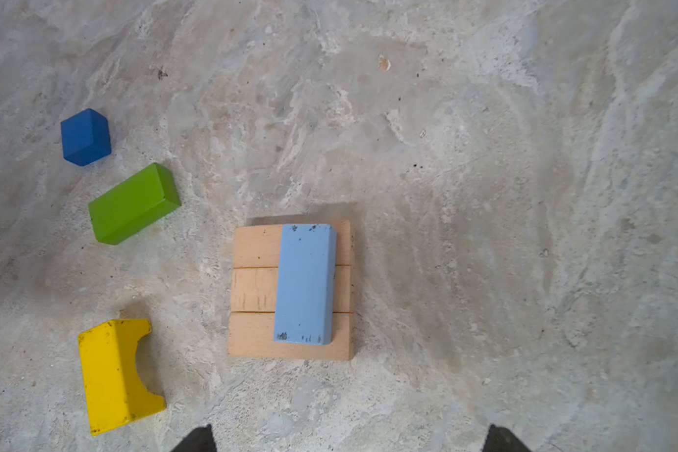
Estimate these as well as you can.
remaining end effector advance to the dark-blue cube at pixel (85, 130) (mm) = 203
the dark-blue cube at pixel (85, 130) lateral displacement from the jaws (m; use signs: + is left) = +0.195
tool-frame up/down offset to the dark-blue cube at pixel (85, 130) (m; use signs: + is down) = -0.055
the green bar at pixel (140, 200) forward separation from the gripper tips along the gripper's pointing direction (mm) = 160
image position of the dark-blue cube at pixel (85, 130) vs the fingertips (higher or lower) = higher
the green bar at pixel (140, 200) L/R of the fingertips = left
